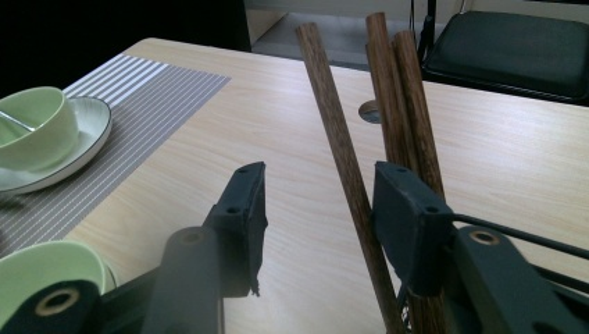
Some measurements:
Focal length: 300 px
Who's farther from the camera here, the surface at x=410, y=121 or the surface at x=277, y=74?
Probably the surface at x=277, y=74.
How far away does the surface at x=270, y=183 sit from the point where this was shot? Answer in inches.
Roughly 13.3 inches from the viewpoint.
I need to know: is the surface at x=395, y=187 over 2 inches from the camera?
Yes
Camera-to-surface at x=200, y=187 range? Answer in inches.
13.7 inches.
